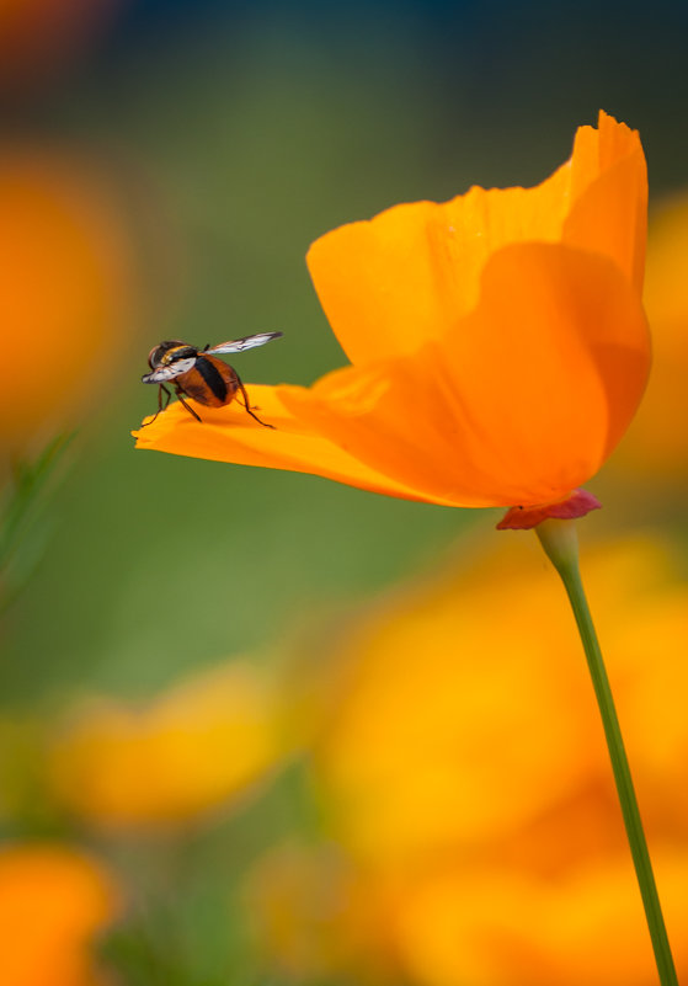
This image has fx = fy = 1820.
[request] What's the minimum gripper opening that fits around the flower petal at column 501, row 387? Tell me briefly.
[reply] Just about 1.0in.
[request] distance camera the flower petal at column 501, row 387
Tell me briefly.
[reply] Roughly 5.6in from the viewpoint.
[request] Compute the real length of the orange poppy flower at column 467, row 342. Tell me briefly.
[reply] It comes to about 1.7in.
